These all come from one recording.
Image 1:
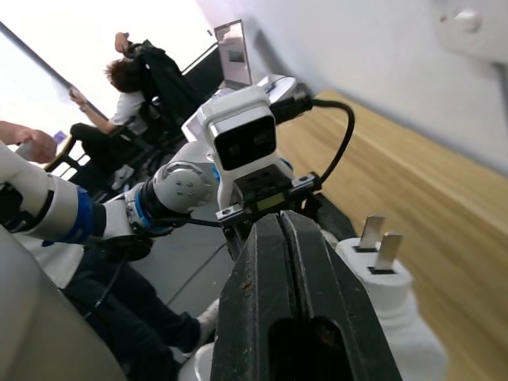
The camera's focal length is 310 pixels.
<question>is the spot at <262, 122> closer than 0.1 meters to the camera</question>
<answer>No</answer>
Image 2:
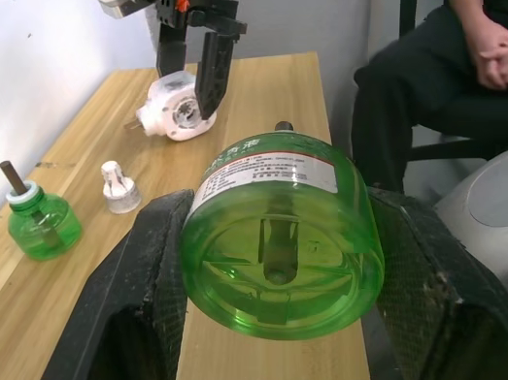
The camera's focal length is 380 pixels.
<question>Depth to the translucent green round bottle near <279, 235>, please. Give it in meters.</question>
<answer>0.078</answer>
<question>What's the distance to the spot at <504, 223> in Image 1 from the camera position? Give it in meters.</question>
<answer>0.314</answer>
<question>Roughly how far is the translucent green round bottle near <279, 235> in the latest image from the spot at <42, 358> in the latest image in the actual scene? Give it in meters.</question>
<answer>0.218</answer>
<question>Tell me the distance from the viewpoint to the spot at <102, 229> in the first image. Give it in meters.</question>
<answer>0.347</answer>
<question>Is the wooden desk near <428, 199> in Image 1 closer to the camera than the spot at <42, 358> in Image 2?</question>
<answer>No</answer>
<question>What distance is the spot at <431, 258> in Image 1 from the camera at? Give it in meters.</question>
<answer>0.334</answer>
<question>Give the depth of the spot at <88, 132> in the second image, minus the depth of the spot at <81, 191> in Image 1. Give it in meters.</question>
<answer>0.081</answer>
